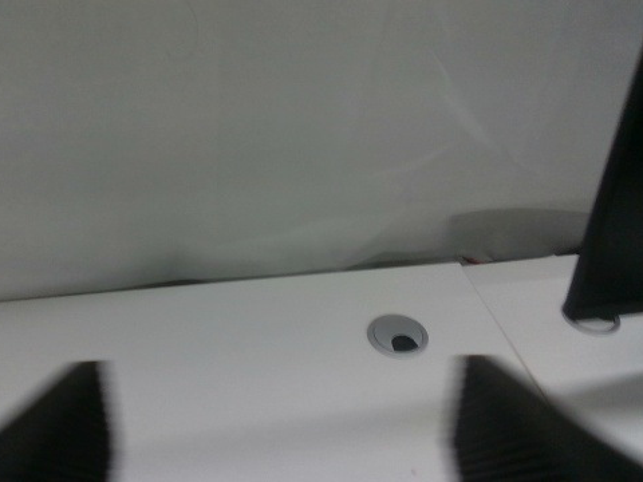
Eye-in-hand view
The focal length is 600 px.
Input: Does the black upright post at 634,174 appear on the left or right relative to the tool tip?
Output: Right.
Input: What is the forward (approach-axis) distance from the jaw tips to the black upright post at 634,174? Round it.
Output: Around 30 cm.
